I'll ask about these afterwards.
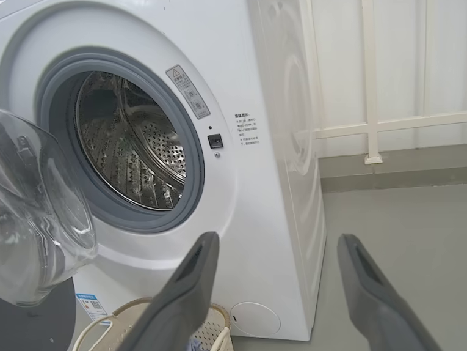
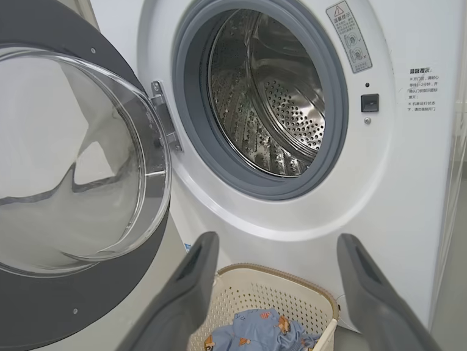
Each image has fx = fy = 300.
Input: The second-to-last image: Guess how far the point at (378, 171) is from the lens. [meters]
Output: 1.116 metres
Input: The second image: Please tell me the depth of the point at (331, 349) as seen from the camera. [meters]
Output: 0.435 metres
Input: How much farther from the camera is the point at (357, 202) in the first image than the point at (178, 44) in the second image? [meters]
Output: 0.559 metres
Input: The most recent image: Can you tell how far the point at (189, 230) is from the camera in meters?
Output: 0.709 metres
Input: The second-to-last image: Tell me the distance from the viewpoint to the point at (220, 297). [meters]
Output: 0.576 metres
